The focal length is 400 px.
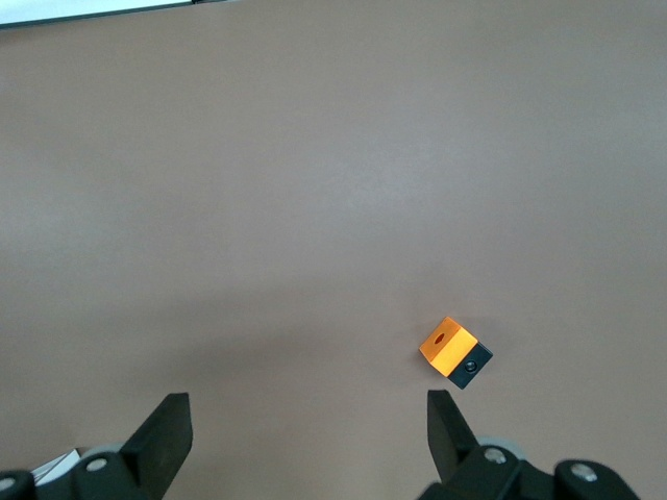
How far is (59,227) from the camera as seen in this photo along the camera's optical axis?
0.631 metres

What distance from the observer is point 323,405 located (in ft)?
2.164

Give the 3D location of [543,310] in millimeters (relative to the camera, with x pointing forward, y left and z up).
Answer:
(653, -338, -97)

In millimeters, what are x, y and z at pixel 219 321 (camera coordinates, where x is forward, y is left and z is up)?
(646, 187, -112)

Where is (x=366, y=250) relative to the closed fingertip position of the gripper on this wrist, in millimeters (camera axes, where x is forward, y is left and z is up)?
(477, -59, 61)

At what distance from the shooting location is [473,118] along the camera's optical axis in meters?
0.627

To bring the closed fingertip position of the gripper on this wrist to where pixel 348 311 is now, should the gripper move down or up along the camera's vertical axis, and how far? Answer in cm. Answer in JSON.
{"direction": "down", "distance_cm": 3.7}

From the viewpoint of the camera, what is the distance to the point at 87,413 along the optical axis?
65.4cm

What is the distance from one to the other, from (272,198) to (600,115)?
533 mm

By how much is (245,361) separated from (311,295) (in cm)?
15.3

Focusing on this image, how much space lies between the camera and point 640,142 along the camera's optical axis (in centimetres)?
63.3

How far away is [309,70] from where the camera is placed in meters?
0.618

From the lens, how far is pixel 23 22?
60.4cm

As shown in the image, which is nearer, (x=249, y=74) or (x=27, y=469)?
(x=249, y=74)

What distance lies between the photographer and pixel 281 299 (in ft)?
2.116

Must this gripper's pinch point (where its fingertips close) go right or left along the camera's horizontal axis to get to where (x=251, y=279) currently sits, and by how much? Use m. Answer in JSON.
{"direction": "left", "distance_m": 0.123}

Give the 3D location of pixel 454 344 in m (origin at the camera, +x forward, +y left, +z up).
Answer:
(0.579, -0.171, -0.134)

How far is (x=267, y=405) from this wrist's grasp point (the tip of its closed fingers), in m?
0.540

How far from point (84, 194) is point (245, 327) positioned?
327 mm

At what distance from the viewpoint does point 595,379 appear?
663 mm

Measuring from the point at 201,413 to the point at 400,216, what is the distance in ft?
1.493

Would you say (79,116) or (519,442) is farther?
(519,442)

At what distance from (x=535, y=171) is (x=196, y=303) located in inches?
22.76

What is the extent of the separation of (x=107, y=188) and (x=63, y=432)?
1.341 ft

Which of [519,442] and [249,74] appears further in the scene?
[519,442]
